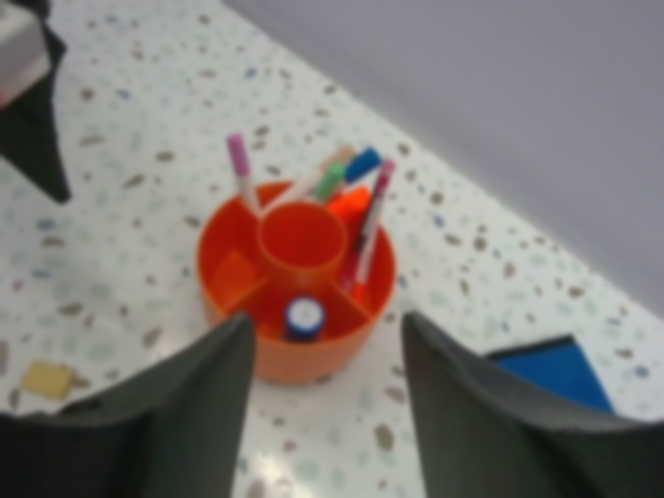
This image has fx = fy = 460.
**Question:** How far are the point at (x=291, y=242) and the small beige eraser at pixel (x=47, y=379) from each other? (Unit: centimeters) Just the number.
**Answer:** 21.6

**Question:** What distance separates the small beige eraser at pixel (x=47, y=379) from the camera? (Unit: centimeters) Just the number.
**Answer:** 34.7

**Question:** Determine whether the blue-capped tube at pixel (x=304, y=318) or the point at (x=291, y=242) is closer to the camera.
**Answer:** blue-capped tube at pixel (x=304, y=318)

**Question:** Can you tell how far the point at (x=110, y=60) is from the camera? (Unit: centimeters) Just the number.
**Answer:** 56.3

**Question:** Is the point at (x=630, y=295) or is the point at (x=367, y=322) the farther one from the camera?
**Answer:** point at (x=630, y=295)

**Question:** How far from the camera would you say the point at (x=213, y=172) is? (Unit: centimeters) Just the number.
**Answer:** 49.4

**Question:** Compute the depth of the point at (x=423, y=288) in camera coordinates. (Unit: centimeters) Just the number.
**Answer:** 45.6

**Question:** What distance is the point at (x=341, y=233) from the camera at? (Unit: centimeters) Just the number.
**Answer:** 33.2

